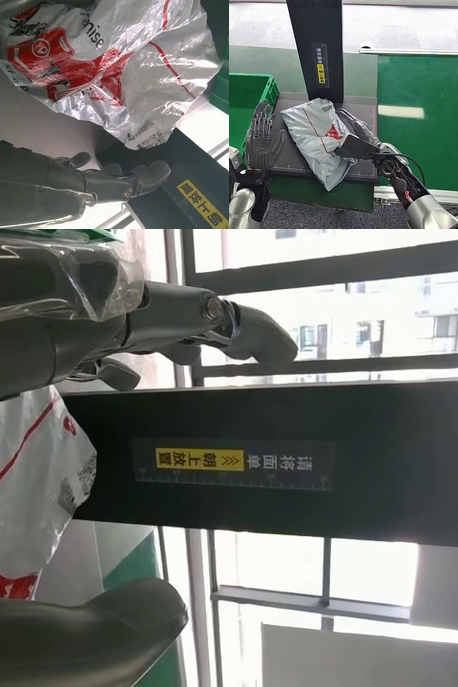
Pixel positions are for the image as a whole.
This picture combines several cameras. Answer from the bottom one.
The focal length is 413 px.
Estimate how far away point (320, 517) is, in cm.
39.3
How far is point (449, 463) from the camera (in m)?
0.34
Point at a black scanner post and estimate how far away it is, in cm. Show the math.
Location: (356, 464)
Edge pixels: (328, 385), (328, 536)
Apparent size = 536 − 385 = 151 px
Physical size ≈ 14.3 cm
Distance = focal length × physical size / apparent size = 413 × 14.3 / 151 = 39.1 cm
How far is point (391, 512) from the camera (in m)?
0.37
